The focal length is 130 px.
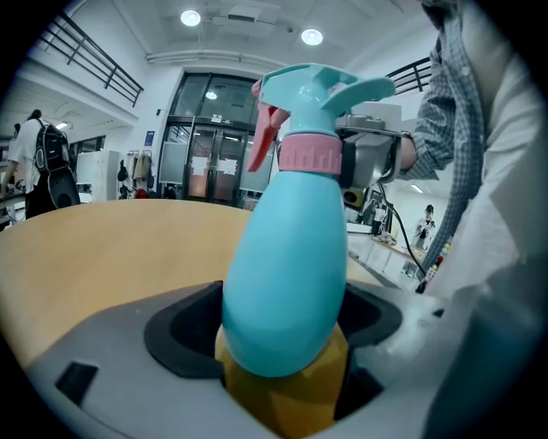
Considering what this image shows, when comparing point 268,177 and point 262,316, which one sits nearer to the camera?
point 262,316

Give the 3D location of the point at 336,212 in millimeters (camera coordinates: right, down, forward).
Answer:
(33, -4, 67)

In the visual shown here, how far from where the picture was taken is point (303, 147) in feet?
0.203

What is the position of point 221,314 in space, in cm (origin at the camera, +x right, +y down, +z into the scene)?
(-4.1, 7.2, 8.0)

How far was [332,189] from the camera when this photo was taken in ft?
0.218

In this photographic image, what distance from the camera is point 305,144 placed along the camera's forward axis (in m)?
0.061

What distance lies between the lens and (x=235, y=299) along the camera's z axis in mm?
67

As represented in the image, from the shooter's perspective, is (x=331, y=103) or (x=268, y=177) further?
(x=268, y=177)

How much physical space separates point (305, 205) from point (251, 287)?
51 mm

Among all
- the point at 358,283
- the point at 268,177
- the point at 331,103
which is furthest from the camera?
the point at 268,177

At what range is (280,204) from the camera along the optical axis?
0.212 ft

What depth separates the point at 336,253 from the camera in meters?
0.064

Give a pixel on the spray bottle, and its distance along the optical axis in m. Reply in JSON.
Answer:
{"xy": [287, 282], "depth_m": 0.058}

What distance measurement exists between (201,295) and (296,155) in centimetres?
9.7

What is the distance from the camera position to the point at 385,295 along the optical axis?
0.180 ft

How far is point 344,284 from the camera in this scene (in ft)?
0.236

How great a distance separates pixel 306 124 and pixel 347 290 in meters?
0.107
